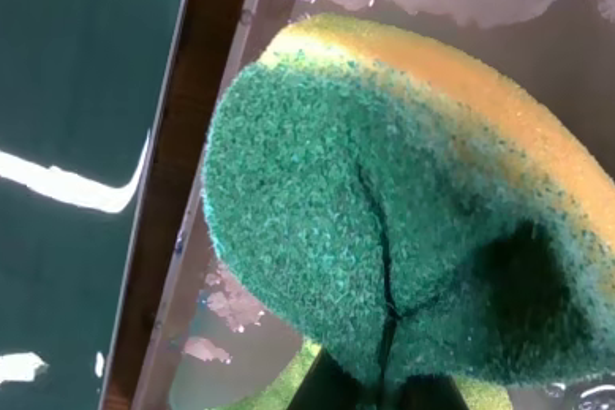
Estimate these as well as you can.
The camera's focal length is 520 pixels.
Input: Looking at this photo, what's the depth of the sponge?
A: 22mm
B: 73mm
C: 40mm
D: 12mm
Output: B: 73mm
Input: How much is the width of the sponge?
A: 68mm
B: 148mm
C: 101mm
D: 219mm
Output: A: 68mm
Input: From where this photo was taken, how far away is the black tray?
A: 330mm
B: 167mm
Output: B: 167mm
